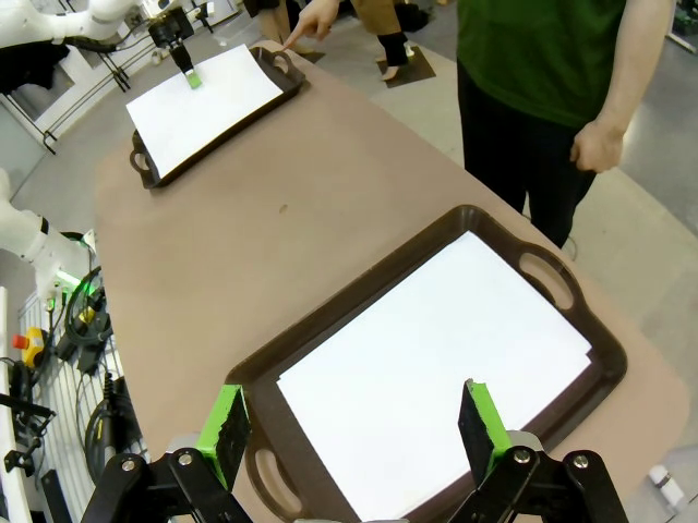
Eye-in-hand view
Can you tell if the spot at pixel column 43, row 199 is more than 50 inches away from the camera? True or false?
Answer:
True.
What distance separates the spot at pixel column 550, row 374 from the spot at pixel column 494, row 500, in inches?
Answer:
About 13.7 inches.
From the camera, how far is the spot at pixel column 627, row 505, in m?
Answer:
About 0.281 meters.
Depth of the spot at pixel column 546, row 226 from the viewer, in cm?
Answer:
About 89.4 centimeters.
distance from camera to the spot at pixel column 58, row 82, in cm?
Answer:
About 317.9 centimeters.
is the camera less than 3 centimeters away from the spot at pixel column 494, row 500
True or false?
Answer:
False.
